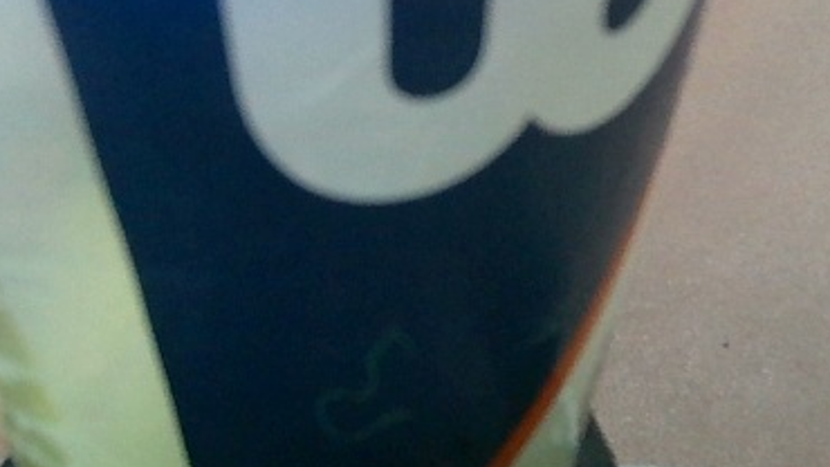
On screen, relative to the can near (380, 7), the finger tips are lower.
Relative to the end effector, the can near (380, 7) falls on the right.
